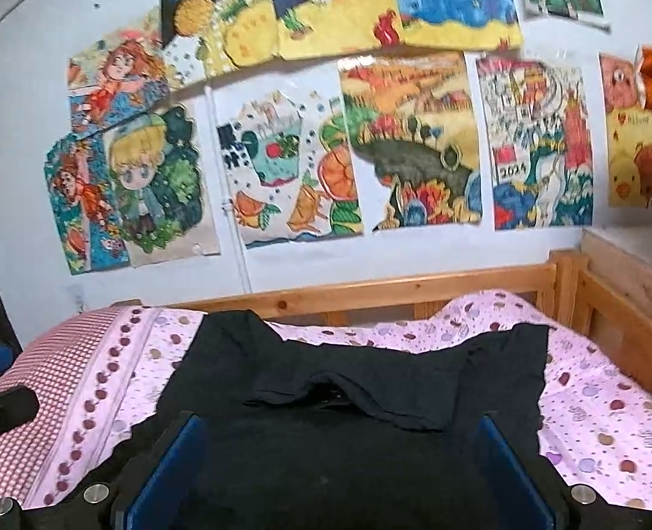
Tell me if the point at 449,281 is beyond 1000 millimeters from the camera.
No
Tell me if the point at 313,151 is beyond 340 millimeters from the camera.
Yes
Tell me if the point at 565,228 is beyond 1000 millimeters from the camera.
No
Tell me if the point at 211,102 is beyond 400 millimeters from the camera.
Yes
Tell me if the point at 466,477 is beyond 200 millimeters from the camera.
Yes
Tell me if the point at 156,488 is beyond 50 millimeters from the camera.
Yes
